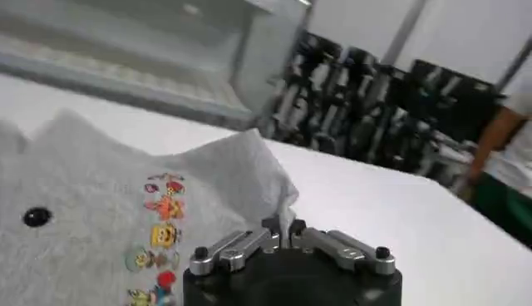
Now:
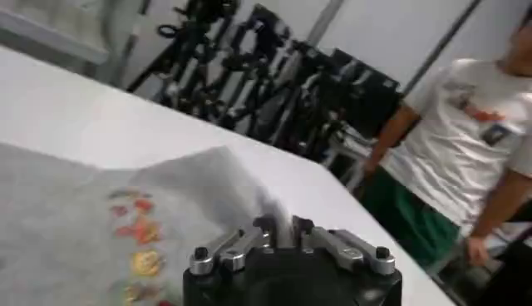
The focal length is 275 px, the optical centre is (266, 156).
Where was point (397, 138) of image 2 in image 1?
[501, 142]
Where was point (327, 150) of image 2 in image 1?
[422, 160]
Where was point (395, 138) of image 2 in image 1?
[498, 142]
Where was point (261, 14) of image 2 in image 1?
[353, 54]
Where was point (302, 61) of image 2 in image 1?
[390, 83]
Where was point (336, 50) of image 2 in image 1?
[416, 61]
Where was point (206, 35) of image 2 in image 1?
[310, 80]
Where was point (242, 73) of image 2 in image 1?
[337, 103]
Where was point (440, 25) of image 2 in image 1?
out of view
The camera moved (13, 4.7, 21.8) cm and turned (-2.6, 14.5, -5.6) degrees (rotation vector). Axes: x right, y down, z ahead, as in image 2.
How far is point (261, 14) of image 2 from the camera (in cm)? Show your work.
Same point in image 1: (353, 54)
Lens distortion: small
Without the rotation = (353, 54) rotated by (2.6, -14.5, 5.6) degrees = (291, 50)
Disparity in y = 50 - 14 = 36 px
Pixels from centre = 50 - 156 = -106 px
Depth = (focal length · move down - pixels from centre · move ahead) / disparity = (275 · 4.7 - (-106) · 21.8) / 36 = (1292.5 - (-2310.8)) / 36 = 3603.3 / 36 = 100.1 cm
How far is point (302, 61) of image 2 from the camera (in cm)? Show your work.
Same point in image 1: (390, 83)
Lens distortion: small
Without the rotation = (390, 83) rotated by (2.6, -14.5, 5.6) degrees = (321, 84)
Disparity in y = 84 - 61 = 23 px
Pixels from centre = 84 - 156 = -72 px
Depth = (focal length · move down - pixels from centre · move ahead) / disparity = (275 · 4.7 - (-72) · 21.8) / 23 = (1292.5 - (-1569.6)) / 23 = 2862.1 / 23 = 124.4 cm
